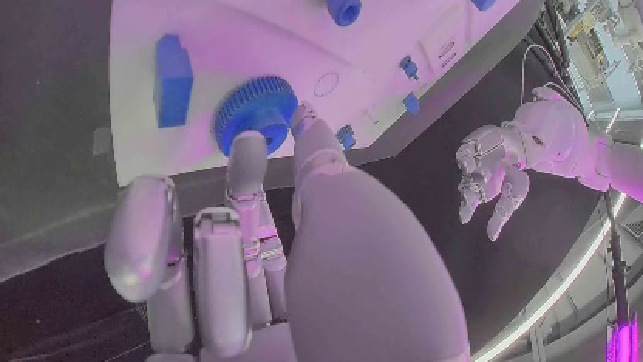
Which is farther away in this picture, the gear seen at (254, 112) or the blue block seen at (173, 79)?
the gear
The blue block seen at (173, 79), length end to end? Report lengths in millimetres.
Around 30 mm long.
